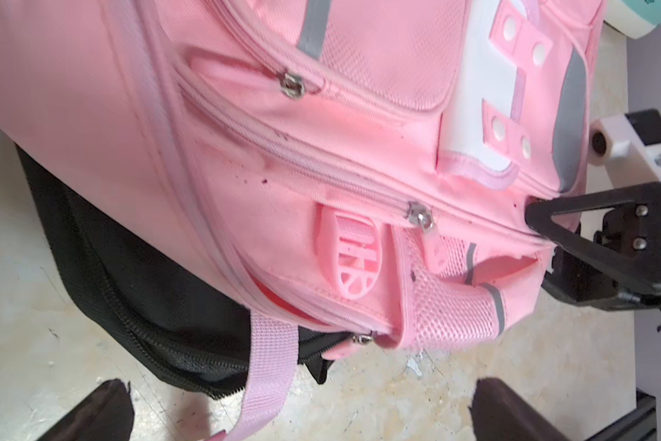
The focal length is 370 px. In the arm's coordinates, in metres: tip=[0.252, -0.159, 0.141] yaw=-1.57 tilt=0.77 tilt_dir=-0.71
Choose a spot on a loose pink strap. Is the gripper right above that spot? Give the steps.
Loose pink strap: at (268, 374)
Where the gripper would land: (171, 313)
Offset right in the image: about 0.023 m
Offset up in the image: about -0.014 m
Image right, in the arm's axes = (cos(yaw), sin(yaw)) = (cos(-1.57), sin(-1.57)) = (0.001, -1.000)
Image up, in the arm's axes = (-sin(yaw), cos(yaw)) = (1.000, 0.001)
Move = offset right * image right + offset up * image up = 0.023 * (0.001, -1.000) + (-0.014) * (1.000, 0.001) = (-0.014, -0.023) m
Goal = tip + move = (0.252, -0.159) + (-0.014, -0.023) = (0.238, -0.182) m
Length of the move = sqrt((-0.014)^2 + (-0.023)^2) = 0.027 m
Lined up (within 0.02 m)? 0.027 >= 0.02, so no
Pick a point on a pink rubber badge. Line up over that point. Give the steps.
Pink rubber badge: at (353, 258)
Where the gripper would land: (171, 313)
Offset right in the image: about 0.051 m
Offset up in the image: about 0.032 m
Image right, in the arm's axes = (cos(yaw), sin(yaw)) = (cos(-1.57), sin(-1.57)) = (0.001, -1.000)
Image up, in the arm's axes = (-sin(yaw), cos(yaw)) = (1.000, 0.001)
Move = offset right * image right + offset up * image up = 0.051 * (0.001, -1.000) + 0.032 * (1.000, 0.001) = (0.032, -0.051) m
Goal = tip + move = (0.252, -0.159) + (0.032, -0.051) = (0.284, -0.210) m
Length of the move = sqrt(0.032^2 + (-0.051)^2) = 0.060 m
Already lined up (within 0.02 m)? 0.060 >= 0.02, so no
